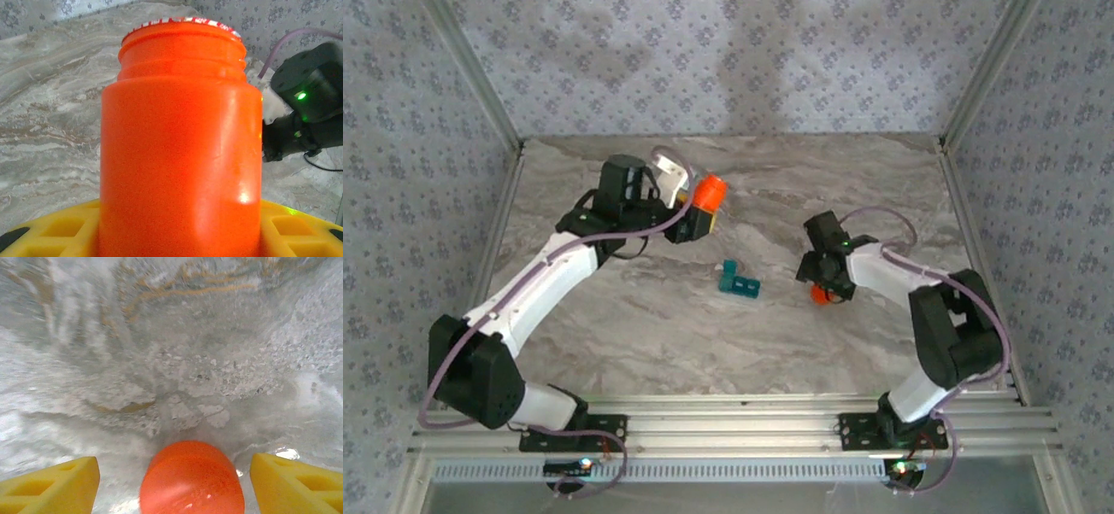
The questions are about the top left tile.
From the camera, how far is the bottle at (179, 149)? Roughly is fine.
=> I'd estimate 5 cm.
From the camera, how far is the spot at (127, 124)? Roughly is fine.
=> I'd estimate 5 cm.
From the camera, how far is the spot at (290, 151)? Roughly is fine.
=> I'd estimate 29 cm.
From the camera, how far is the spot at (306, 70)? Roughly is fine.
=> I'd estimate 21 cm.
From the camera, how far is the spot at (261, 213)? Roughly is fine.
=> I'd estimate 7 cm.
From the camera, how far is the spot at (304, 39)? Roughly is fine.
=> I'd estimate 59 cm.
